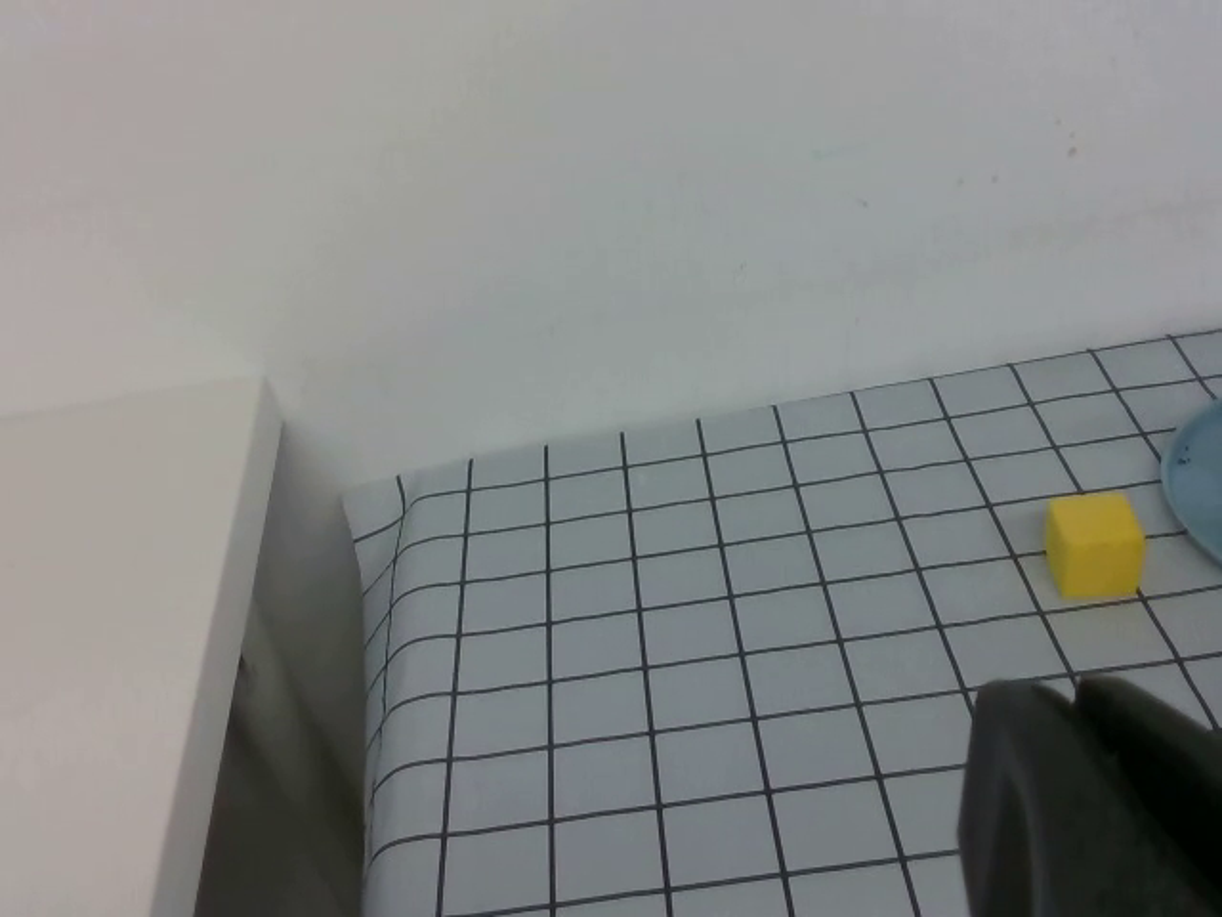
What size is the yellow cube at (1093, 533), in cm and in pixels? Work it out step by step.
Real size ≈ 5.0 cm
Endpoints: (1090, 496), (1100, 596)
Apparent size = √((1100 - 1090)² + (596 - 496)²) = 100 px
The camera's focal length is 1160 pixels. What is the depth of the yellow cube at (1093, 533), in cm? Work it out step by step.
Distance = focal length × real size / apparent size = 1160 × 5.0 / 100 = 58.0 cm
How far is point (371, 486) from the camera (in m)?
0.77
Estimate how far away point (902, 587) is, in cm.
61.3
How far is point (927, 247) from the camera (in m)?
0.69
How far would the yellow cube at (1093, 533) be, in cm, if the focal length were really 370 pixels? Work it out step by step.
Distance = focal length × real size / apparent size = 370 × 5.0 / 100 = 18.5 cm
